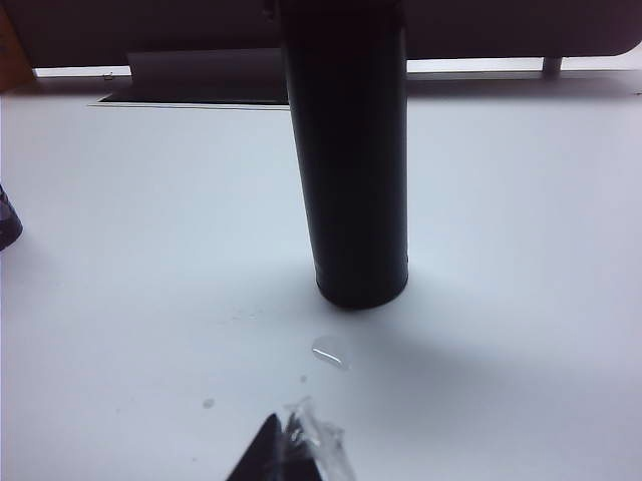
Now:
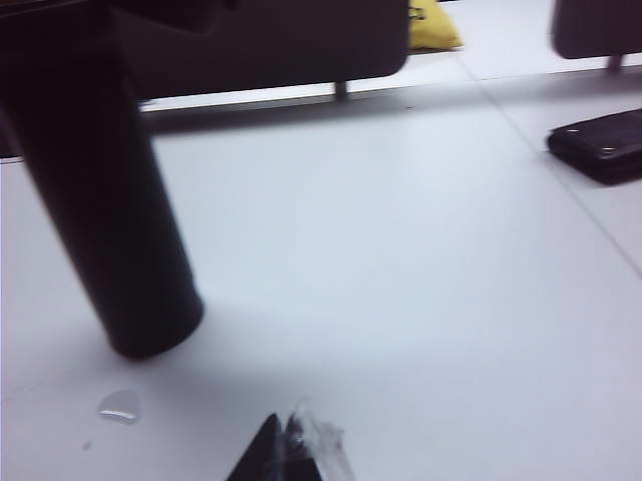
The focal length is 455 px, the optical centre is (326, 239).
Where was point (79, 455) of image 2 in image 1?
[296, 385]
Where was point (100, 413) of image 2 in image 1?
[314, 351]
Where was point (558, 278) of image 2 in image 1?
out of view
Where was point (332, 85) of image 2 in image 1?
[541, 61]
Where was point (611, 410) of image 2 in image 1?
out of view
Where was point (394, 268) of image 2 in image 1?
[625, 274]
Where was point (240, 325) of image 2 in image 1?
[444, 299]
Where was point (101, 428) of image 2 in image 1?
[314, 365]
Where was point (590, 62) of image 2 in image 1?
out of view
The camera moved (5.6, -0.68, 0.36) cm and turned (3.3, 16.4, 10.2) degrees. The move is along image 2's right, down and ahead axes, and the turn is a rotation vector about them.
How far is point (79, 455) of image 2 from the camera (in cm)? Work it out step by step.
Same point in image 1: (296, 385)
Lens distortion: small
Without the rotation = (296, 385) rotated by (-3.3, -16.4, -10.2) degrees = (189, 439)
Disparity in x = 189 - 79 = 110 px
Pixels from centre = 189 - 326 = -137 px
Depth = (focal length * move right - pixels from centre * move ahead) / disparity = (455 * 5.6 - (-137) * 0.36) / 110 = (2548 - (-49.32)) / 110 = 2597.32 / 110 = 23.6 cm
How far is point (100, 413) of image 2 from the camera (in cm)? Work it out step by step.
Same point in image 1: (314, 351)
Lens distortion: small
Without the rotation = (314, 351) rotated by (-3.3, -16.4, -10.2) degrees = (203, 397)
Disparity in x = 203 - 100 = 103 px
Pixels from centre = 203 - 326 = -123 px
Depth = (focal length * move right - pixels from centre * move ahead) / disparity = (455 * 5.6 - (-123) * 0.36) / 103 = (2548 - (-44.28)) / 103 = 2592.28 / 103 = 25.2 cm
